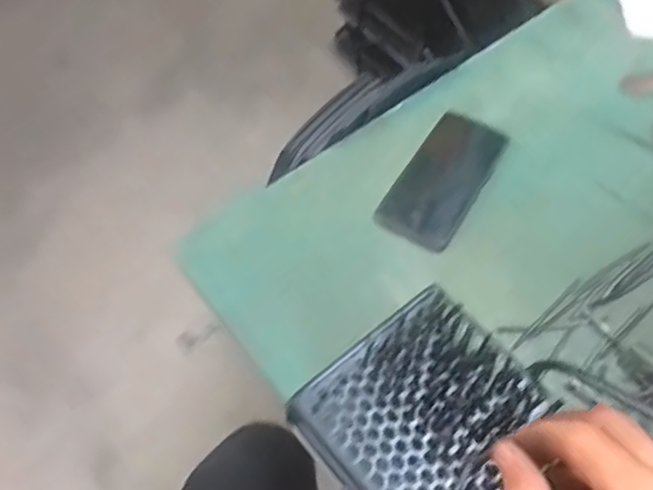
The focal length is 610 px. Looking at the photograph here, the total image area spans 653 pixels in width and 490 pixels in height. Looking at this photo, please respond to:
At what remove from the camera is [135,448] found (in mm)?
1123

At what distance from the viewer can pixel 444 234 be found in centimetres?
58.0

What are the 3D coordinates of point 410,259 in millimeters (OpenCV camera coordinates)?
(80, 14, 574)

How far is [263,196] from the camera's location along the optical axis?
1.935 ft

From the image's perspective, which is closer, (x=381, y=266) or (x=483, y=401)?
(x=483, y=401)

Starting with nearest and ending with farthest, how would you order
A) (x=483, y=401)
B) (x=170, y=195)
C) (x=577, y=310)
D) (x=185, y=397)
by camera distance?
(x=483, y=401) < (x=577, y=310) < (x=185, y=397) < (x=170, y=195)

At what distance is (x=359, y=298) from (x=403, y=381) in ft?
0.546

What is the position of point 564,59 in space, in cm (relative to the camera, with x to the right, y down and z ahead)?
(27.4, -21.4, 69.8)

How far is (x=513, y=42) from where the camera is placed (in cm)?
70.5

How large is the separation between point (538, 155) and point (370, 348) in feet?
1.046

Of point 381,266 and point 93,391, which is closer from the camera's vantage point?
point 381,266

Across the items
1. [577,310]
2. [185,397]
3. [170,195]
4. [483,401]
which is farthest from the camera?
[170,195]

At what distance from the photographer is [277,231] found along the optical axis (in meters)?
0.578

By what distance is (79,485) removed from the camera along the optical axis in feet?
3.662

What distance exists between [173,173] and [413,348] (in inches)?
45.26

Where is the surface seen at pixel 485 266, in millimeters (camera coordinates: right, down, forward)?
(148, 20, 567)

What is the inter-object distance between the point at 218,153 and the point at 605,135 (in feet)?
3.358

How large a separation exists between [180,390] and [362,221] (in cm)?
71.9

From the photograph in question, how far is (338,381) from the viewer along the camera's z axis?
41.6 centimetres

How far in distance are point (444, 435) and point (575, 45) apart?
0.517 metres

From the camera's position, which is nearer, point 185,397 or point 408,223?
point 408,223

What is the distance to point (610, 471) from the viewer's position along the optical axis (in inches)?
9.30

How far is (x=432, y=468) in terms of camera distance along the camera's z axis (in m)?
0.387
